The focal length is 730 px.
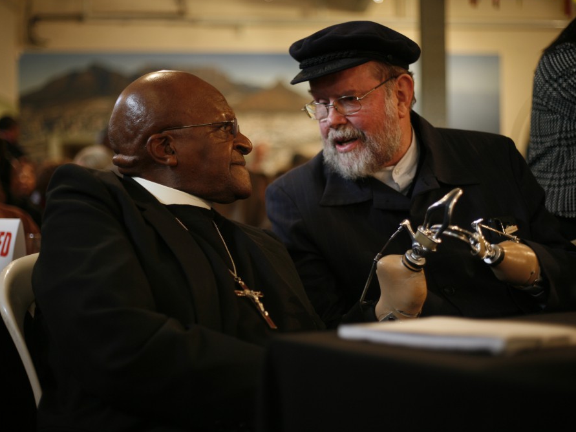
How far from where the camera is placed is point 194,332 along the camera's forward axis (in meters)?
1.52

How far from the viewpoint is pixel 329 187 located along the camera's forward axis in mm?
2557

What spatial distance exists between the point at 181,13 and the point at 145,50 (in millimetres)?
854

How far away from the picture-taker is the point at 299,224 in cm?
250

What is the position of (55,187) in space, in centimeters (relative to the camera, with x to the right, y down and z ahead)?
(-55, -7, 173)

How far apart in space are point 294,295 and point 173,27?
10.8 meters

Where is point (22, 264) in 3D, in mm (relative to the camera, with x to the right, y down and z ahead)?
(-701, 129, 1925)

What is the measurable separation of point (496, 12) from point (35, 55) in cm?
769

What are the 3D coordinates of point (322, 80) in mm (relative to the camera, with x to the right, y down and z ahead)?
(118, -468, 2508)

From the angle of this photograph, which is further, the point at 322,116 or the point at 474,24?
the point at 474,24

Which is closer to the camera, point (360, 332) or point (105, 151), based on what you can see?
point (360, 332)

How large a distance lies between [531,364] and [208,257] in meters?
1.12

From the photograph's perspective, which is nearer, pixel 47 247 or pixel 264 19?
pixel 47 247

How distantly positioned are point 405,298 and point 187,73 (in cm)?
87

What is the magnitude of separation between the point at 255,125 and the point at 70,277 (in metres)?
10.9

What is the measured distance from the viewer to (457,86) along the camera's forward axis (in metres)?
12.2

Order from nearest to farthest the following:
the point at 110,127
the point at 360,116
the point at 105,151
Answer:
the point at 110,127
the point at 360,116
the point at 105,151

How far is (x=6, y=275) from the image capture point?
1.84 m

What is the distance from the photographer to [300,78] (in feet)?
8.15

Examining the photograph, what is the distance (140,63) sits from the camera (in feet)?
39.5

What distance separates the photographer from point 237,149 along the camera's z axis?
209 centimetres

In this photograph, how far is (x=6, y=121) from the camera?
7.65m

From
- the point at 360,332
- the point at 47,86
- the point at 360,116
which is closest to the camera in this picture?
the point at 360,332
